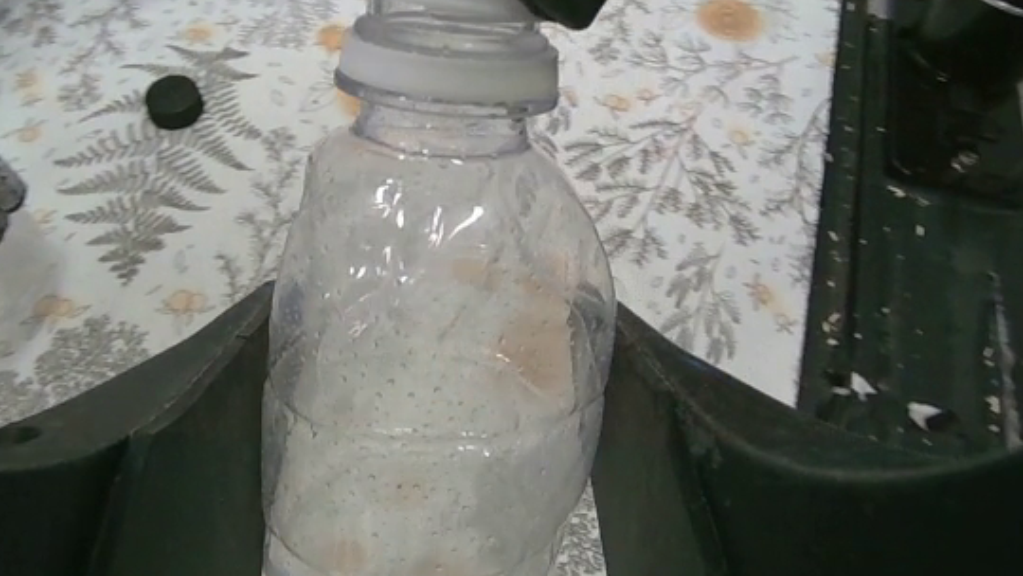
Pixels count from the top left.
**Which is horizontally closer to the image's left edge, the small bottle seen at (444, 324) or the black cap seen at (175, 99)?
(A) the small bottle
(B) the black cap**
(B)

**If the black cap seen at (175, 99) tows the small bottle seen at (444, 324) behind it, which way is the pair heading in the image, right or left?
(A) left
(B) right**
(A)

